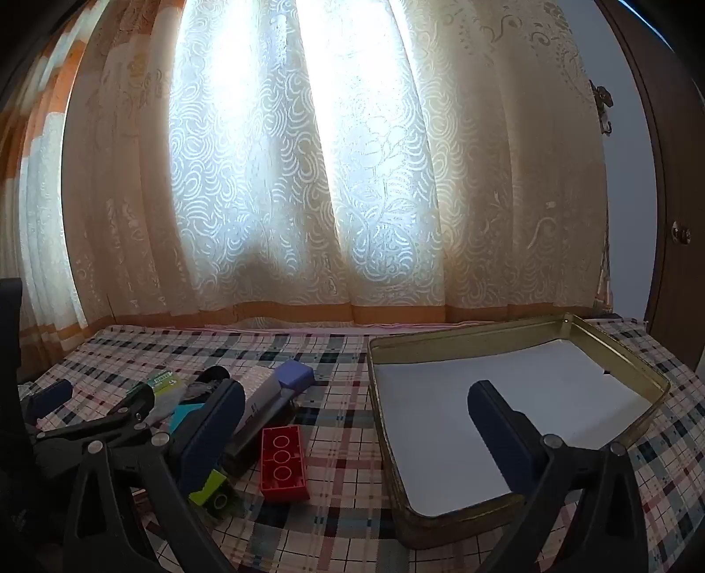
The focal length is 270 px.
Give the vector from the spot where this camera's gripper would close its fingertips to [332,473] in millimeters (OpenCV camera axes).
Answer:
(-19, 95, 50)

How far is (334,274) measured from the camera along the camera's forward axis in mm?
392

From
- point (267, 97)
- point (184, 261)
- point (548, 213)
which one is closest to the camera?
point (267, 97)

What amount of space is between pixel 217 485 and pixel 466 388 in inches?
9.42

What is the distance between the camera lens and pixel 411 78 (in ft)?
0.88

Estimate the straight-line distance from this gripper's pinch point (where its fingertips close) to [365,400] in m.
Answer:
0.15

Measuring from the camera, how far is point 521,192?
310mm

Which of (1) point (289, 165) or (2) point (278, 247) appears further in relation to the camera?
(2) point (278, 247)

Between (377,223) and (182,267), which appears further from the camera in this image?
(182,267)

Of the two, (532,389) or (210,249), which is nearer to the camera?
(532,389)

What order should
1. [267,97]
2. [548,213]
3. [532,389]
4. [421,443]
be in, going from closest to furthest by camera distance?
[421,443] < [532,389] < [267,97] < [548,213]

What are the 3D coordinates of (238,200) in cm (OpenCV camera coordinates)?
(-19.4, -17.1, 39.5)

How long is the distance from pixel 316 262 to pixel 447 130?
0.904 ft

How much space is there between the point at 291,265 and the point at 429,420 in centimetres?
28.7

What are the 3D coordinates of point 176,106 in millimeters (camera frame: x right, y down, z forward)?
(-295, -325, 282)

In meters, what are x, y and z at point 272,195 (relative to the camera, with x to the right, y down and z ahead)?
(-0.122, -0.158, 0.360)

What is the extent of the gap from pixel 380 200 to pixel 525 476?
1.116 feet

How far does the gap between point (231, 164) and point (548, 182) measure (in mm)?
491

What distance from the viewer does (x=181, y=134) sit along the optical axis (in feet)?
1.00

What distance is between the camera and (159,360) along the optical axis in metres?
0.34

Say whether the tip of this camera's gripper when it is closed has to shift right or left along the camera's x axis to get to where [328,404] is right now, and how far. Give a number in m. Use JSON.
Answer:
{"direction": "left", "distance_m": 0.029}

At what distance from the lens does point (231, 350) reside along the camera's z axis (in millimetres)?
368

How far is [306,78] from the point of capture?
27.3 centimetres

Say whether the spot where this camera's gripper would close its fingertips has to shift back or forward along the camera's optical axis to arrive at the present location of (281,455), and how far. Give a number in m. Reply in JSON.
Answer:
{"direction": "forward", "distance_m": 0.046}

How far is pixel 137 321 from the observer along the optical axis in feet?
1.52

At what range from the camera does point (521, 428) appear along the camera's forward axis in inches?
2.64

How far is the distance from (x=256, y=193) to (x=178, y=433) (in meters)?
0.40
